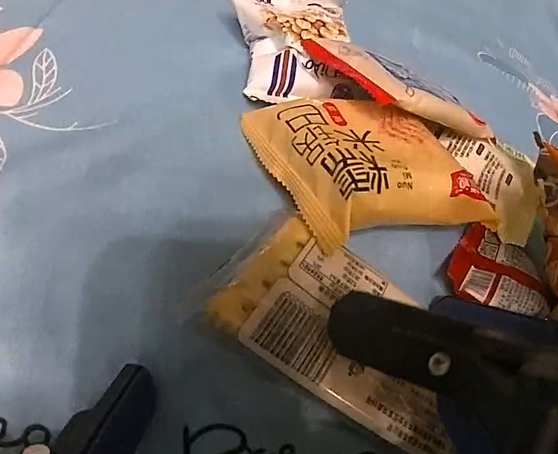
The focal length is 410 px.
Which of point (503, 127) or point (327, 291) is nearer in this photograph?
point (327, 291)

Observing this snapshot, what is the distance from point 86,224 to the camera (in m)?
0.129

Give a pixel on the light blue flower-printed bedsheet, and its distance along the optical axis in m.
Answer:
[48,239], 0.121 m

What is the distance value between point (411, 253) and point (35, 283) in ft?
0.483

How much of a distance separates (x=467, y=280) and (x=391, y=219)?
5.2cm

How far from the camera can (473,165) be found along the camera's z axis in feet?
0.639

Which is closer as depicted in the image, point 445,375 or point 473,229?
point 445,375

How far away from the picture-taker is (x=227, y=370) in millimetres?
118

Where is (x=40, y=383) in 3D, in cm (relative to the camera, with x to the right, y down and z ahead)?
(-6.9, 4.3, 9.7)

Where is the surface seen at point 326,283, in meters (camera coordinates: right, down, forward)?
(0.015, 0.018, 0.130)

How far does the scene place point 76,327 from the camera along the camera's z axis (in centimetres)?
11.0

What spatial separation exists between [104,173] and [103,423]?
0.094 m

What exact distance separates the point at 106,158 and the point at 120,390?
0.092m

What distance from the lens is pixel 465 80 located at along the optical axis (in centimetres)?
30.4

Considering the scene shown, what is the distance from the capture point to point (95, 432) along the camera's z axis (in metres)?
0.075

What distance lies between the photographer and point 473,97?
0.290 meters

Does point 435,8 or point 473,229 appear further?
point 435,8

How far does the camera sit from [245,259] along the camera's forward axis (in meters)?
0.132
